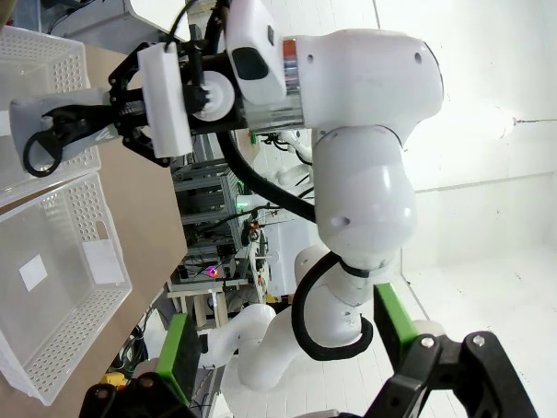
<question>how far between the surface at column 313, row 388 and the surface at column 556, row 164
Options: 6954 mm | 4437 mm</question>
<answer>4437 mm</answer>
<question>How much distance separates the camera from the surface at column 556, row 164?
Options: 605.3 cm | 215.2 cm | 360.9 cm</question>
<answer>360.9 cm</answer>
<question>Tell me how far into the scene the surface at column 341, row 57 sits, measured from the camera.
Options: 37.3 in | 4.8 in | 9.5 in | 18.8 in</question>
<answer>9.5 in</answer>
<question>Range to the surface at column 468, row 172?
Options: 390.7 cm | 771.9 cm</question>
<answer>390.7 cm</answer>
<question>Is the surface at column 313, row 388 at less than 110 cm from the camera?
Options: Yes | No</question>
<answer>No</answer>
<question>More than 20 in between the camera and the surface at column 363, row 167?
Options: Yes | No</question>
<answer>No</answer>
